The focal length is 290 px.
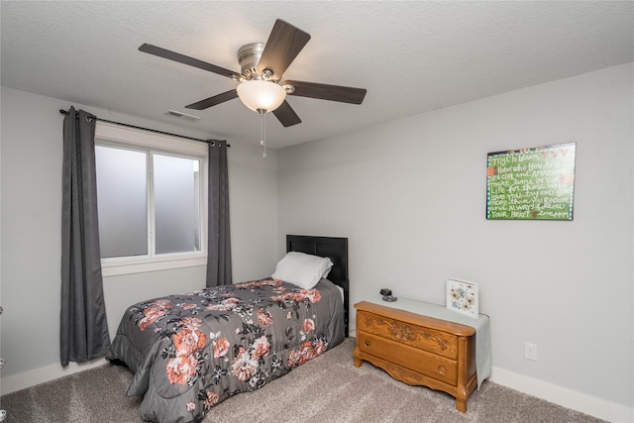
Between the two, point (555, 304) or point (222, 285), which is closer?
point (555, 304)

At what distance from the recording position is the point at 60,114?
2506 mm

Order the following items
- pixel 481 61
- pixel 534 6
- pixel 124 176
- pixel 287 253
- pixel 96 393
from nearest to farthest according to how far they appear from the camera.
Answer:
pixel 534 6
pixel 481 61
pixel 96 393
pixel 124 176
pixel 287 253

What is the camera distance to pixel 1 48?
5.70 ft

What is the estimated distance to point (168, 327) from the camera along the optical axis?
2.08m

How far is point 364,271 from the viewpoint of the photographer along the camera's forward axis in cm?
326

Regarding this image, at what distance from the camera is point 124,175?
3.01 meters

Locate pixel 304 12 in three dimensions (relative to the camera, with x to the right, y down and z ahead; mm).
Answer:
(-61, -975, 1428)

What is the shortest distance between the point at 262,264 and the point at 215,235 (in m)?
0.89

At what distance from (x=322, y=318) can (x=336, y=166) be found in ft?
5.74

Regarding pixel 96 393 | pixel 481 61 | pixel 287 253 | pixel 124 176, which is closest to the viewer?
pixel 481 61

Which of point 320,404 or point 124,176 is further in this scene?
point 124,176

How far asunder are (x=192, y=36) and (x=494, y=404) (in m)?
3.10

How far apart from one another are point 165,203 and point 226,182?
0.71m

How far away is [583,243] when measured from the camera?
2.03 m

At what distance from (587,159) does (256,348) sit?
278 centimetres

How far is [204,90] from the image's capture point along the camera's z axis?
233cm

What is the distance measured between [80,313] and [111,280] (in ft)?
1.13

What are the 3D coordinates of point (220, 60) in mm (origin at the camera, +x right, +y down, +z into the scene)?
(-625, -974, 1886)

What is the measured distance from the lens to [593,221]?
6.54 ft

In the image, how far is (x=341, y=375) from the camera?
8.16ft

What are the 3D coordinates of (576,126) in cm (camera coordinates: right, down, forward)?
(183, -60, 206)
